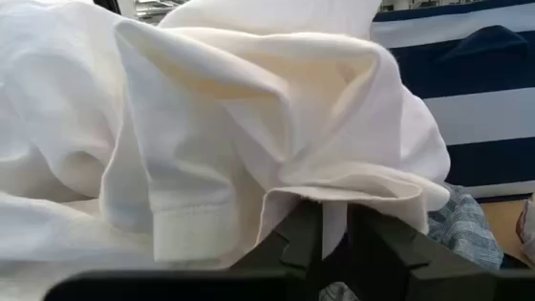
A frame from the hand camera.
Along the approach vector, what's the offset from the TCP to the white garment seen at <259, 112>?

0.7 cm.

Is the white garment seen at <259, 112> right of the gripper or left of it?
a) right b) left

b

